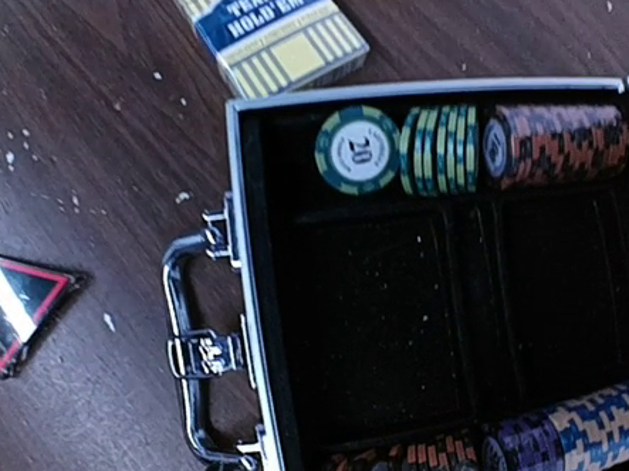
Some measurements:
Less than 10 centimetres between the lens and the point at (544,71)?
no
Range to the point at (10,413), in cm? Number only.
19.9
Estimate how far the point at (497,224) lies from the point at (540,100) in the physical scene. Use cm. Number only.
6.5
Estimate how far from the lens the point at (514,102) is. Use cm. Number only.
20.6
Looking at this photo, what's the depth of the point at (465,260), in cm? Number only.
21.8
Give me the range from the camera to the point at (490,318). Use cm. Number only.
21.5
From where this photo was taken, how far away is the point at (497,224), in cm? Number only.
21.3
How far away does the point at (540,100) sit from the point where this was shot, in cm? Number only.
20.9
